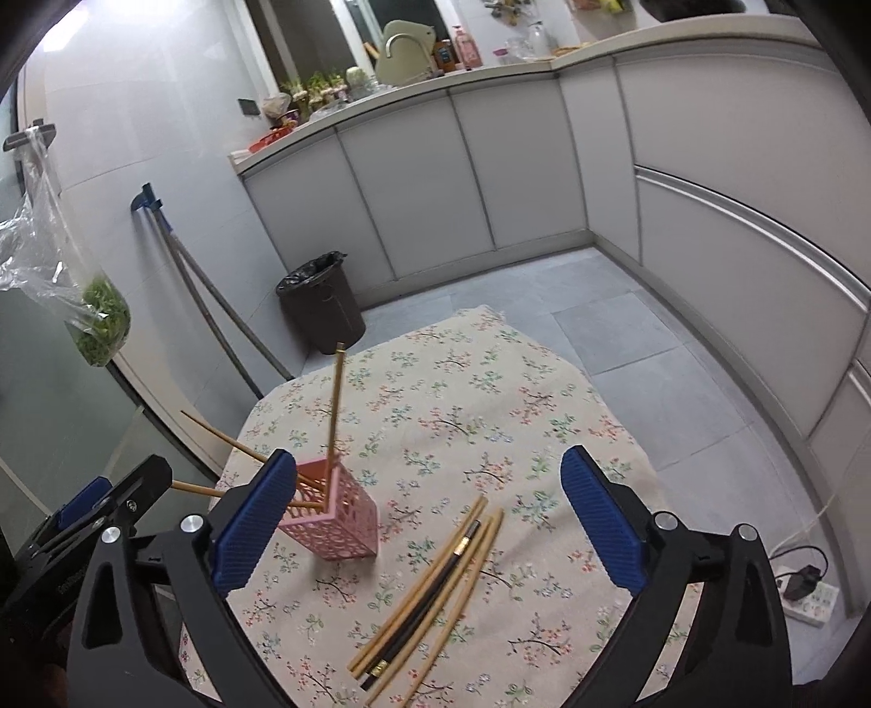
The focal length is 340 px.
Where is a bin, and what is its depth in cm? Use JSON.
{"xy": [316, 295], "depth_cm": 105.8}
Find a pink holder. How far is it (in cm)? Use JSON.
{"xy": [343, 532], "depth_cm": 28.7}
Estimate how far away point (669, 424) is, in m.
0.576
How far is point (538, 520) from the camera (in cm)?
29.4
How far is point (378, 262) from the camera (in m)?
1.269
